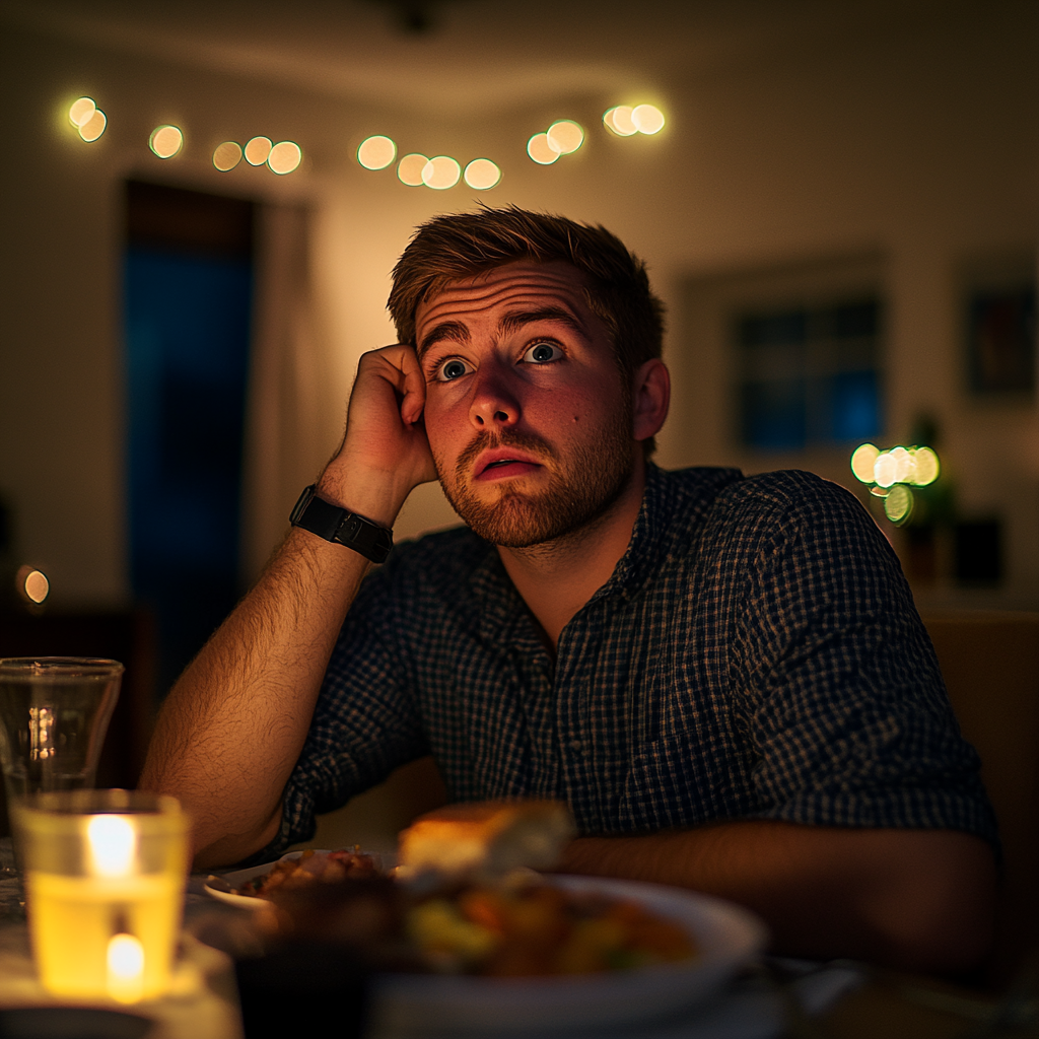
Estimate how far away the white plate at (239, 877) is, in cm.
91.0
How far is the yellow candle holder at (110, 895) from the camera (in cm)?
62.1
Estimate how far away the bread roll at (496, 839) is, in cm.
64.3
